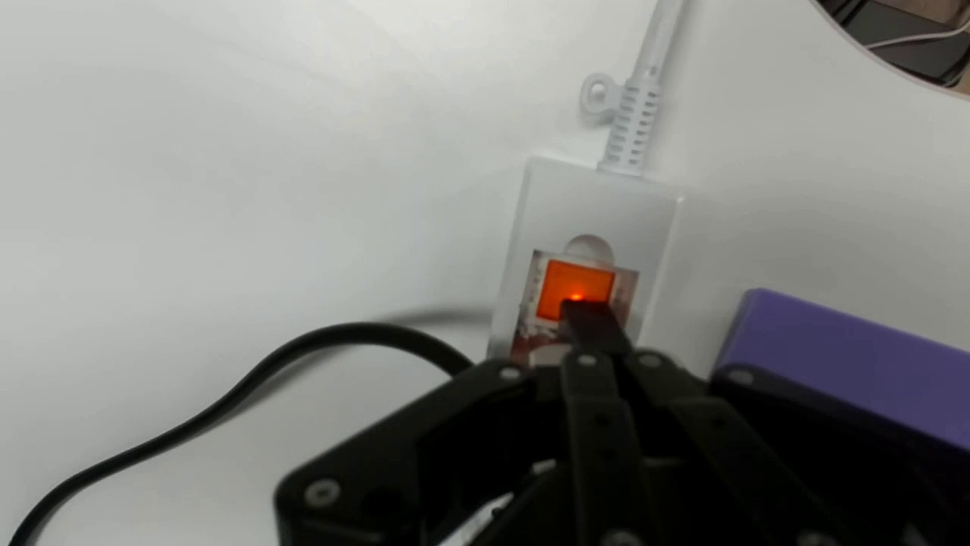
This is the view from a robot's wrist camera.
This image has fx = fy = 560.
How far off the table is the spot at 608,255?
1.5 inches
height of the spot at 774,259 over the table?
0.0 inches
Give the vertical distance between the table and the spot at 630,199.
1.5 inches
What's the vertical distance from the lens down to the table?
8.2 inches
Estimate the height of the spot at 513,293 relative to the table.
1.5 inches
